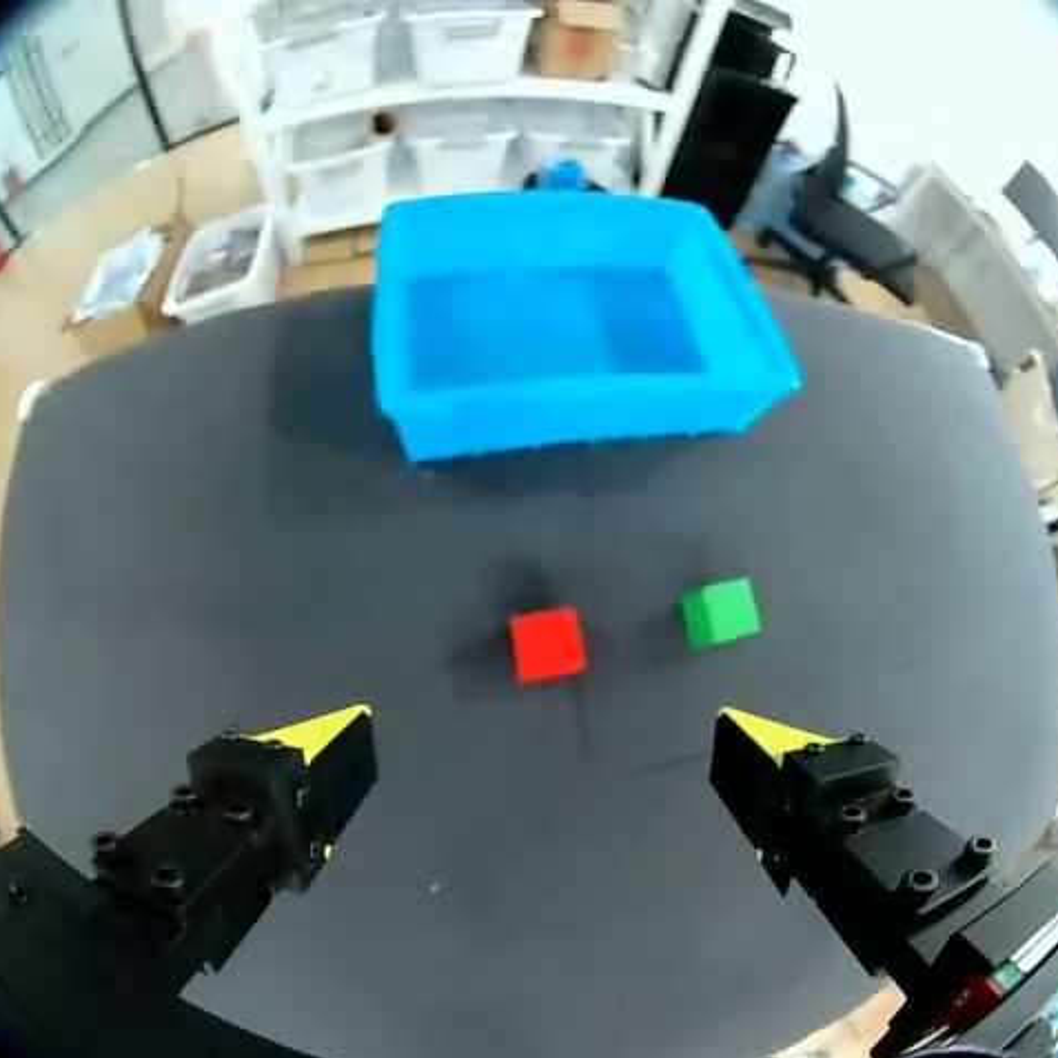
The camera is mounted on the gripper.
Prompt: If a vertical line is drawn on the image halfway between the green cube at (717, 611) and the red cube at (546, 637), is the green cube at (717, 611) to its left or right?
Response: right

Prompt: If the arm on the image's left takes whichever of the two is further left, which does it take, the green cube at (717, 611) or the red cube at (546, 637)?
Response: the red cube

